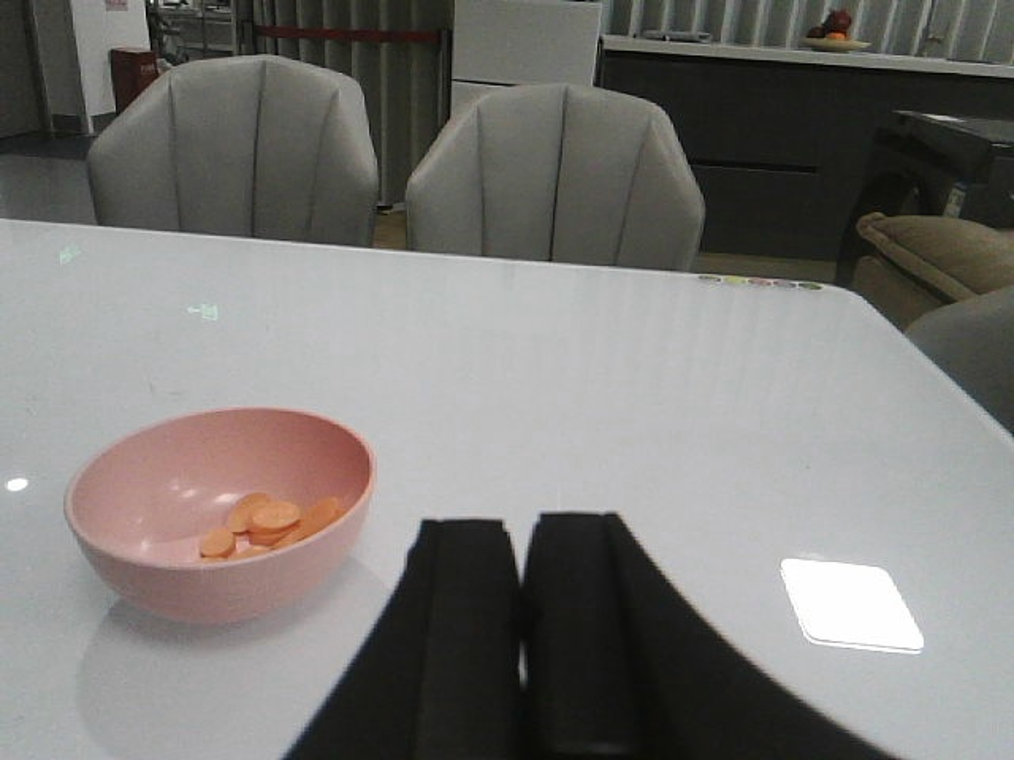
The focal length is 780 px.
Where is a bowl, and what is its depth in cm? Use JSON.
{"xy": [143, 502], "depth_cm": 36.3}
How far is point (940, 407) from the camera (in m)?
0.609
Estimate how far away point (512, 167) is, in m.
1.293
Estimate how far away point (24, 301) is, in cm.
69.3
